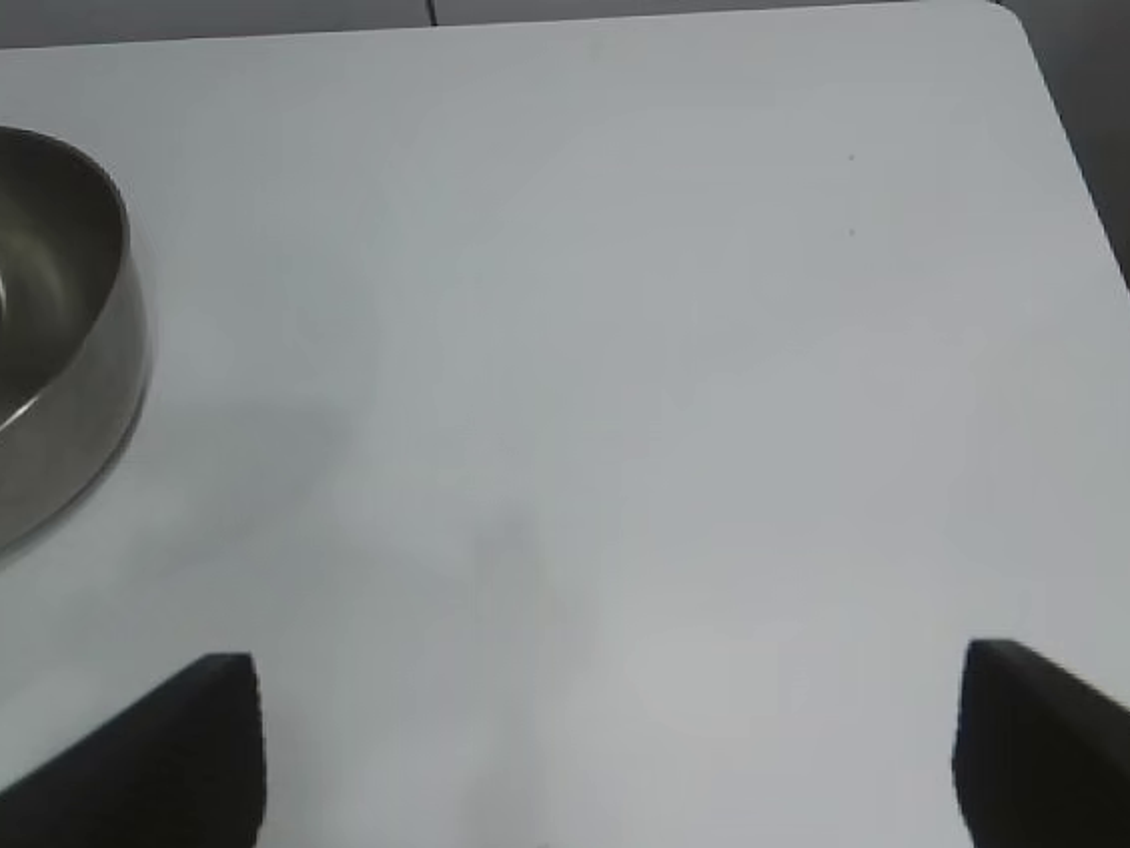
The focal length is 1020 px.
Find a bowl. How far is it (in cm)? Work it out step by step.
Location: (43, 305)
Opposite edges: (45, 137), (45, 520)
Size in the image = 520 - 137 = 383 px
Real size ≈ 15.5 cm
Depth = focal length * real size / size in the image = 1020 * 15.5 / 383 = 41.3 cm
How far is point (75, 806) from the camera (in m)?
0.085
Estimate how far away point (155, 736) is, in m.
0.097
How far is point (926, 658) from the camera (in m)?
0.345
